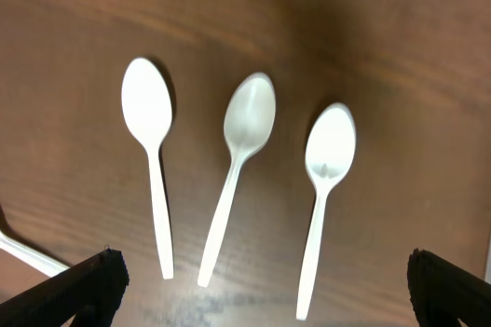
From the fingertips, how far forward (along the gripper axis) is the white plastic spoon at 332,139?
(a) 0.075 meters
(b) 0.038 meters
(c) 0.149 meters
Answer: c
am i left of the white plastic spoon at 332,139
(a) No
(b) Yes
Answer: b
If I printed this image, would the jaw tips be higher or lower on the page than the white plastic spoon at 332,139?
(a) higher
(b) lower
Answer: b
